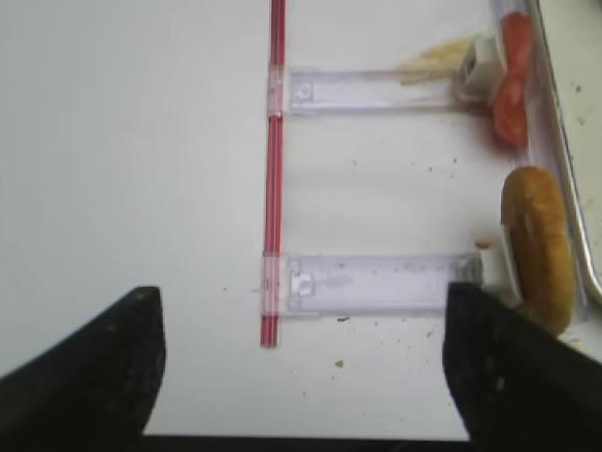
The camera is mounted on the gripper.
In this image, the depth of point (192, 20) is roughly 38.3 centimeters.
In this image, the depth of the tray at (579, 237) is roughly 31.3 centimeters.
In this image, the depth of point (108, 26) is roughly 38.4 centimeters.
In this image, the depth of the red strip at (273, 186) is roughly 33.9 centimeters.
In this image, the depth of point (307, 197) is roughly 33.5 centimeters.
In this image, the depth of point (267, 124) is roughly 35.3 centimeters.
